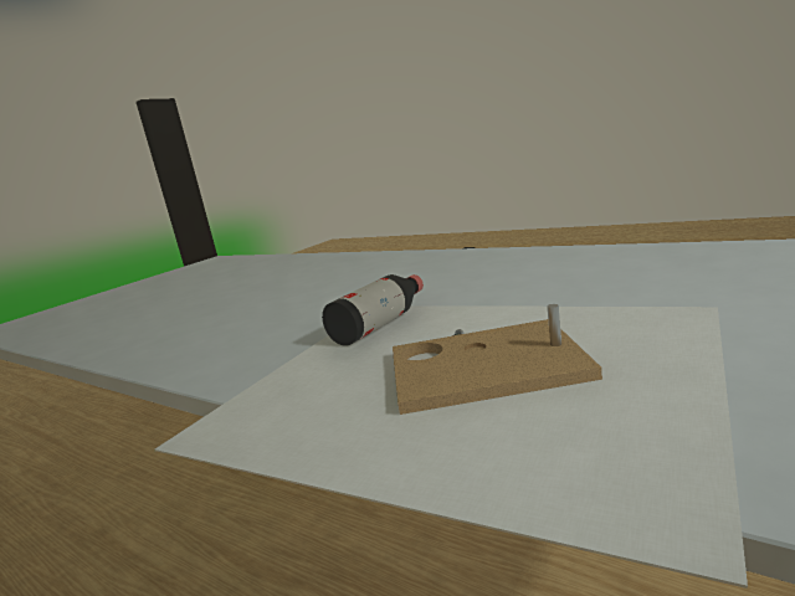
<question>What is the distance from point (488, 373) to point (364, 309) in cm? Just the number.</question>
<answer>23.2</answer>
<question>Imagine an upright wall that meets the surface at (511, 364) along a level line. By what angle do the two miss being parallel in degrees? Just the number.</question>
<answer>90</answer>
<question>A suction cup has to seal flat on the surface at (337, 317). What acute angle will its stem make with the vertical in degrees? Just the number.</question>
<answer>90</answer>
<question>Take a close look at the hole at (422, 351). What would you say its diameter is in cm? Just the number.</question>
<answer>5.0</answer>
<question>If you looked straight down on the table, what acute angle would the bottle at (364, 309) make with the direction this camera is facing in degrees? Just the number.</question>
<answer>39</answer>
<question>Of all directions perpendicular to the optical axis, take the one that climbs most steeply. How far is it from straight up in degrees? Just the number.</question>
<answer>16</answer>
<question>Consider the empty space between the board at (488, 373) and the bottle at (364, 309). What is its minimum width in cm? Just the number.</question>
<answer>6.7</answer>
